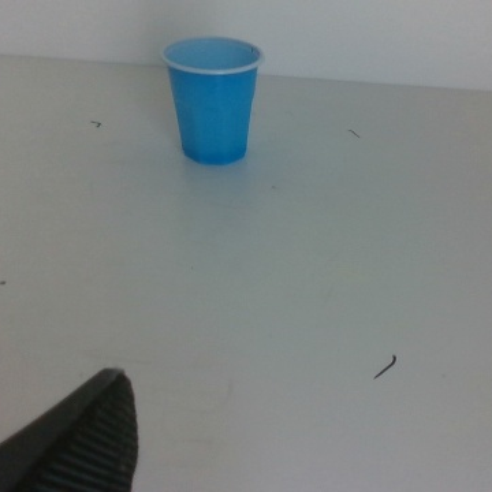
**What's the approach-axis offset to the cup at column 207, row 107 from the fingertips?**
It's 351 mm.

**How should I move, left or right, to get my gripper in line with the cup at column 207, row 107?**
My answer: left.

